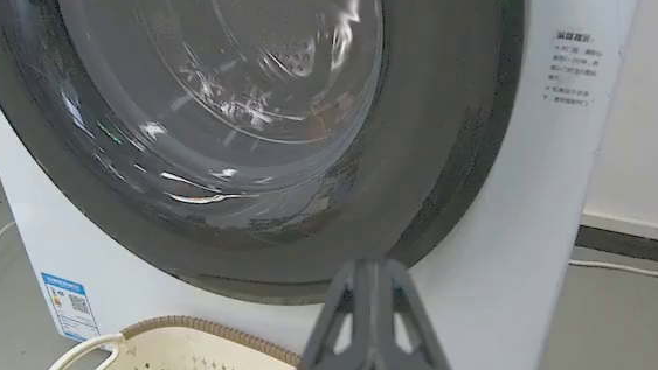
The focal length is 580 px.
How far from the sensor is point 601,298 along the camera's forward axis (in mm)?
892

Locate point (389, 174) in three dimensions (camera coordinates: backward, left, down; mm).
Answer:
(-426, -46, -7)

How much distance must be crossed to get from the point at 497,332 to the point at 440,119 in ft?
0.709

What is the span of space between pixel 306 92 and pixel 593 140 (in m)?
0.232

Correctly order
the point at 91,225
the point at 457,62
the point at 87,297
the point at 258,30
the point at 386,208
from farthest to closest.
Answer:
the point at 87,297
the point at 91,225
the point at 258,30
the point at 386,208
the point at 457,62

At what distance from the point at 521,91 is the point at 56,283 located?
612 millimetres

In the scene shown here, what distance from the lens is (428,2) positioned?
366 mm

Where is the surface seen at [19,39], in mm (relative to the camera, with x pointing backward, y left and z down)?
(-537, 275, -129)

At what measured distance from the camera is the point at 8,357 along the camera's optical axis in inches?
31.56

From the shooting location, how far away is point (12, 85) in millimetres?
552

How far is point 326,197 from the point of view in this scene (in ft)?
1.544

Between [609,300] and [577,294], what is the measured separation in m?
0.050

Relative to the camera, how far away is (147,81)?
567 mm

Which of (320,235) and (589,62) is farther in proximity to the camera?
(320,235)

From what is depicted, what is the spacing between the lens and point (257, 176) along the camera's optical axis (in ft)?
1.788

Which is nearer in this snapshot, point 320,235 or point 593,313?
point 320,235

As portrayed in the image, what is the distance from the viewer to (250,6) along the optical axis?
1.611ft

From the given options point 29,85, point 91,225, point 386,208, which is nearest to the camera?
point 386,208

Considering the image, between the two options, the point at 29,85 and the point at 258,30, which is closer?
the point at 258,30

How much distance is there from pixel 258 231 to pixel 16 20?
284 millimetres

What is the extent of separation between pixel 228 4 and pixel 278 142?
0.123 meters

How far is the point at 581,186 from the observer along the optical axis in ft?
1.321

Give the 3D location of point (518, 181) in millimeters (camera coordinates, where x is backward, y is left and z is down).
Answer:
(-423, -141, -2)
